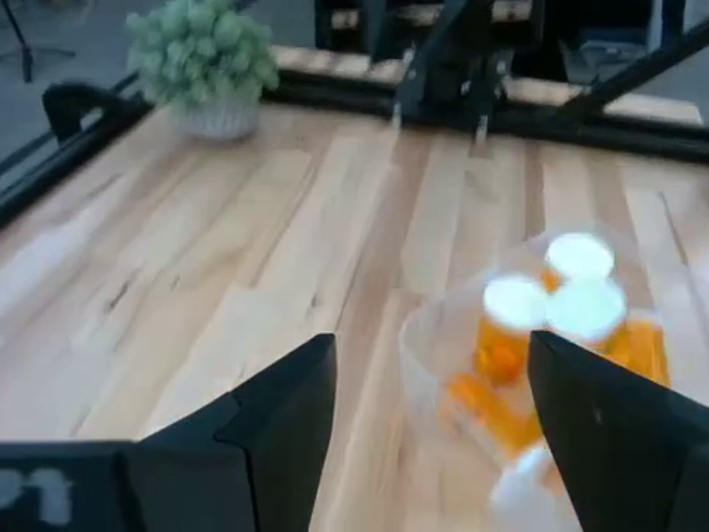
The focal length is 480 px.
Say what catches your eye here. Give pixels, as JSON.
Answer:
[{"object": "bottles", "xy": [553, 319]}]

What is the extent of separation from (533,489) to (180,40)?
0.504 m

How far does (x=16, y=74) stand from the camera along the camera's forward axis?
8.399 feet

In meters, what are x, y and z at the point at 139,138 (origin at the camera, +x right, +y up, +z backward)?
(-0.251, 0.150, -0.582)

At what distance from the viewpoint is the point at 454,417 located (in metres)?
0.319

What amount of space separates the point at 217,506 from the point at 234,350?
1.045ft

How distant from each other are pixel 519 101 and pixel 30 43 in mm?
3187

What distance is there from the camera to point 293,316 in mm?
386

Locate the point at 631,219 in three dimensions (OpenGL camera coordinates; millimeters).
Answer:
(290, 49, -476)

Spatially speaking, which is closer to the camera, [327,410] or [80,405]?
[327,410]

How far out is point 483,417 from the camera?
1.006 ft

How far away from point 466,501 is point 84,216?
1.390 feet

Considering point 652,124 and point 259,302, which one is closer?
point 259,302

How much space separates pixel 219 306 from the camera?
1.293 ft

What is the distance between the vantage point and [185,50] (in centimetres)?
48.8

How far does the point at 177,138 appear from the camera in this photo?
0.584 meters

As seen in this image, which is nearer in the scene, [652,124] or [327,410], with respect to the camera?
[327,410]

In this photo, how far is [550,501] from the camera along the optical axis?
0.277 m
